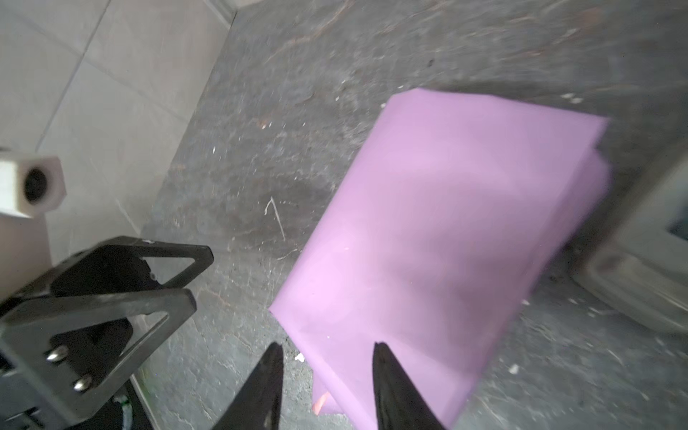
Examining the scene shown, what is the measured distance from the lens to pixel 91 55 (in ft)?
1.514

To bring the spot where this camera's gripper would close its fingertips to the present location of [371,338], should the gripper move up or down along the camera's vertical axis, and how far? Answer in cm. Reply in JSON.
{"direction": "down", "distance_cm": 2.1}

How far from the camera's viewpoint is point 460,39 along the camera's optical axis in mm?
260

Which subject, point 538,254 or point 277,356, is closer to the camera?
point 277,356

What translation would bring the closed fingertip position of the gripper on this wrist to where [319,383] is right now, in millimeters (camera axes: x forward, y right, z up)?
(142, -10, -105)

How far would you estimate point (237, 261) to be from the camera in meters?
0.347

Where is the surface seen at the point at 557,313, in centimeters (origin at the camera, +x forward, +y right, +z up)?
(16.9, 16.0, -6.4)

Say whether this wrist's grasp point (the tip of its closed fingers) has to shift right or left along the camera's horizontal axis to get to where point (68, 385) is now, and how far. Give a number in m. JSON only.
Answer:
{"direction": "left", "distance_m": 0.137}

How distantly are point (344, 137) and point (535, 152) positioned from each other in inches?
8.21

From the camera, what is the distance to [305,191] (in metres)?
0.316

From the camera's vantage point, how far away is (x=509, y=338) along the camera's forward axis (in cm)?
17.8

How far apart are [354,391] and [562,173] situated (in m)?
0.160

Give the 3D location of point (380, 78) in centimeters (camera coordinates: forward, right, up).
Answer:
(30.1, 6.3, 16.0)

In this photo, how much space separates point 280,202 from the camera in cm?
33.4

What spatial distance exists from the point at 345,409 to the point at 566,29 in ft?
1.104

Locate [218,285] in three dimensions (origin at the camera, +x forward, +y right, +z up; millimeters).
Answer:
(354, -163, -96)

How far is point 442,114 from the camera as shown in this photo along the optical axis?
0.163 metres

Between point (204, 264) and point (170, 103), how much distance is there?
0.548 m

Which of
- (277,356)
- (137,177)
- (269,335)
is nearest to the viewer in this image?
(277,356)

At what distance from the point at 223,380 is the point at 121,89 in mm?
576

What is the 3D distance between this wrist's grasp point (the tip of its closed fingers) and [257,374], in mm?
29

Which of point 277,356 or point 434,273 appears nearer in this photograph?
point 277,356

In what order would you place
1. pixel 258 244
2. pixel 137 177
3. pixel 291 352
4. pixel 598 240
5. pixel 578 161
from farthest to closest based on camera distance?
pixel 137 177, pixel 258 244, pixel 291 352, pixel 598 240, pixel 578 161

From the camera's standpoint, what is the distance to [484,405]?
175 millimetres

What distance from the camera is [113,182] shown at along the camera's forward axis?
535mm

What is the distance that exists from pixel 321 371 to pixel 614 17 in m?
0.346

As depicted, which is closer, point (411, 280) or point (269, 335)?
point (411, 280)
